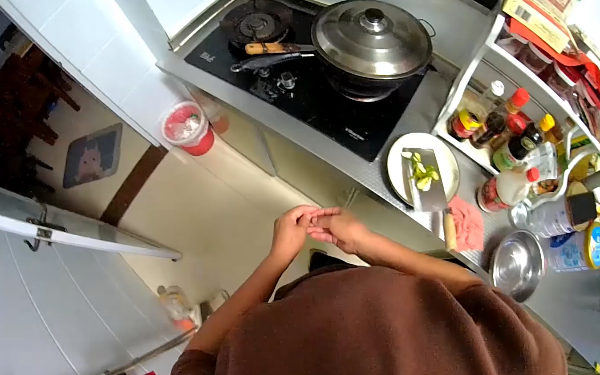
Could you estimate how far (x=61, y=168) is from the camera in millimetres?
1817

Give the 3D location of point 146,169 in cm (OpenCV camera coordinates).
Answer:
(-104.9, -12.5, 166.7)

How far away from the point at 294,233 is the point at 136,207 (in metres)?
1.58

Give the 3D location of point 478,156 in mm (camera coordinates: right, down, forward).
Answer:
(512, -89, 662)

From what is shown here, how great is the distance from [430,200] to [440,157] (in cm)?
13.4

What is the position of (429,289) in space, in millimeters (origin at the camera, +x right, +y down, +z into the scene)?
(140, 108, 257)

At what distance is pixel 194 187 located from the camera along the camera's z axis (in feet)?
5.42

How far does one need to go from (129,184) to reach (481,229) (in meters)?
1.95

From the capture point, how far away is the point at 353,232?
0.46 m

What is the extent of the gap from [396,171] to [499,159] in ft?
1.05

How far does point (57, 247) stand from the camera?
3.277 feet

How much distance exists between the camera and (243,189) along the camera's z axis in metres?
1.58

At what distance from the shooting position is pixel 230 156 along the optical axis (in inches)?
62.48

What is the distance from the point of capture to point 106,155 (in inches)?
68.14

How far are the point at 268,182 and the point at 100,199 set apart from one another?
4.124ft

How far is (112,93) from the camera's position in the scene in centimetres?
108.2

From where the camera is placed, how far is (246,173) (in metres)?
1.56
